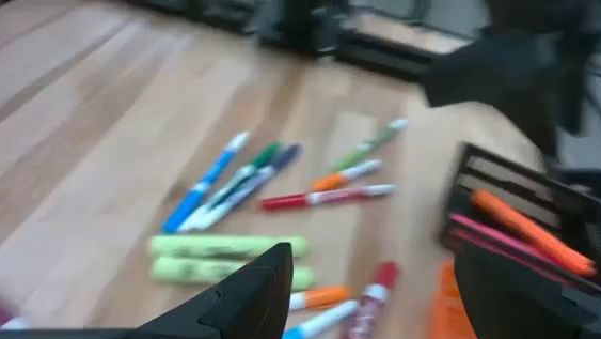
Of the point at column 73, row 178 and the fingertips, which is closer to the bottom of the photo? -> the fingertips
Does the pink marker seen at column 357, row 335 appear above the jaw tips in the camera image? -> no
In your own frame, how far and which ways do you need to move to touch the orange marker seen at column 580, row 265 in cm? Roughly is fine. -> right 20; down 11; forward 17
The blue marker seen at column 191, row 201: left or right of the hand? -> left
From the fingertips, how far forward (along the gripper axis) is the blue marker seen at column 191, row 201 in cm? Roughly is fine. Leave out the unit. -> 18
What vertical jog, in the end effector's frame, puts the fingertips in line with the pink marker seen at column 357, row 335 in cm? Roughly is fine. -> down 13
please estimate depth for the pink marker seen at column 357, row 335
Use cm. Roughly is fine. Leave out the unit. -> 25
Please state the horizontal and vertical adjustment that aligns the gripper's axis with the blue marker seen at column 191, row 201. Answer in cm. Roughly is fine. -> left 14; down 6
